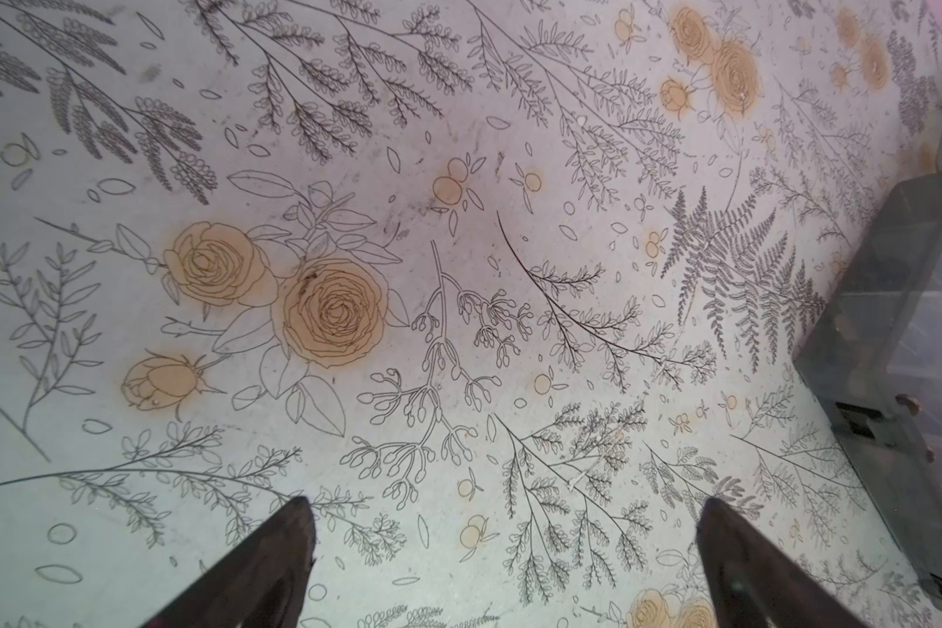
<question>Robot, how far are your fingertips from the smoky-grey organizer box at (928,358) (centimetres)?</question>
<answer>Estimated at 33 cm.</answer>
